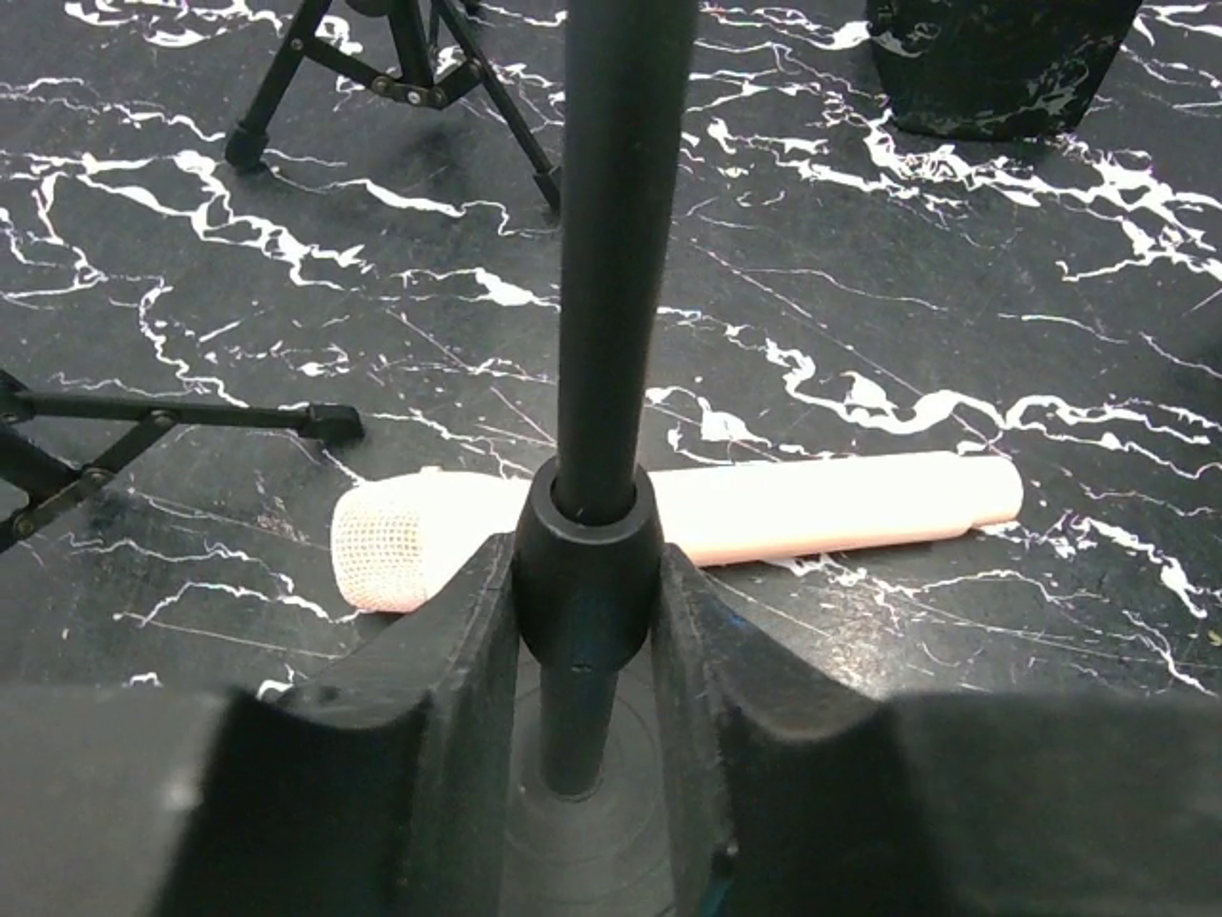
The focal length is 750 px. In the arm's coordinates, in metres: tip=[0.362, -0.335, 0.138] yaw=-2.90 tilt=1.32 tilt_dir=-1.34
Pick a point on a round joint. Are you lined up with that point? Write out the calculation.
Round joint: at (583, 577)
Going straight down, the gripper lands at: (587, 556)
Gap right in the picture ≈ -0.001 m
Gap up in the picture ≈ -0.013 m
Picture right, in the arm's axes = (cos(yaw), sin(yaw)) = (cos(-2.90), sin(-2.90)) = (-0.971, -0.239)
Picture up, in the arm's axes = (-sin(yaw), cos(yaw)) = (0.239, -0.971)
Move = gap right · picture right + gap up · picture up = -0.001 · (-0.971, -0.239) + (-0.013) · (0.239, -0.971) = (-0.002, 0.013) m
Target = tip + move = (0.362, -0.335) + (-0.002, 0.013) = (0.360, -0.322) m
Distance to move = √((-0.002)² + 0.013²) = 0.013 m
Lined up (within 0.02 m)? 0.013 < 0.02, so yes
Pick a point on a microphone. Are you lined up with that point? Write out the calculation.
Microphone: at (405, 533)
Going straight down, the gripper lands at: (587, 556)
Gap right in the picture ≈ -0.056 m
Gap up in the picture ≈ 0.033 m
Picture right, in the arm's axes = (cos(yaw), sin(yaw)) = (cos(-2.90), sin(-2.90)) = (-0.971, -0.239)
Picture up, in the arm's axes = (-sin(yaw), cos(yaw)) = (0.239, -0.971)
Move = gap right · picture right + gap up · picture up = -0.056 · (-0.971, -0.239) + 0.033 · (0.239, -0.971) = (0.062, -0.019) m
Target = tip + move = (0.362, -0.335) + (0.062, -0.019) = (0.424, -0.354) m
Distance to move = √(0.062² + (-0.019)²) = 0.065 m
Lined up (within 0.02 m)? 0.065 ≥ 0.02, so no
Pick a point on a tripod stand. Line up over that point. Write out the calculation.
Tripod stand: at (417, 86)
Going straight down, the gripper lands at: (587, 556)
Gap right in the picture ≈ -0.077 m
Gap up in the picture ≈ 0.247 m
Picture right, in the arm's axes = (cos(yaw), sin(yaw)) = (cos(-2.90), sin(-2.90)) = (-0.971, -0.239)
Picture up, in the arm's axes = (-sin(yaw), cos(yaw)) = (0.239, -0.971)
Move = gap right · picture right + gap up · picture up = -0.077 · (-0.971, -0.239) + 0.247 · (0.239, -0.971) = (0.134, -0.221) m
Target = tip + move = (0.362, -0.335) + (0.134, -0.221) = (0.496, -0.556) m
Distance to move = √(0.134² + (-0.221)²) = 0.258 m
Already lined up (within 0.02 m)? 0.258 ≥ 0.02, so no
